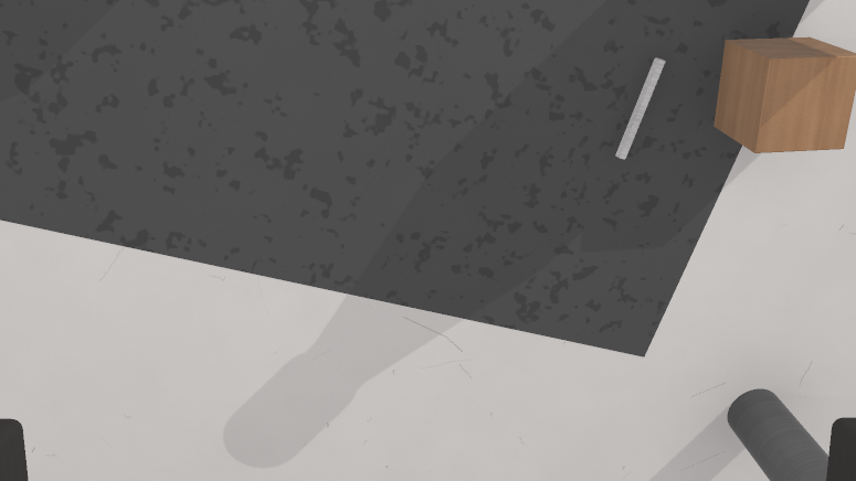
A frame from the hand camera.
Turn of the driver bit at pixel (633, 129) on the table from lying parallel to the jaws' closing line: 73°
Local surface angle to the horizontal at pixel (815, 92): 0°
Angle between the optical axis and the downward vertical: 26°
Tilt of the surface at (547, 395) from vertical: 90°
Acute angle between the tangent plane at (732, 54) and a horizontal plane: 90°
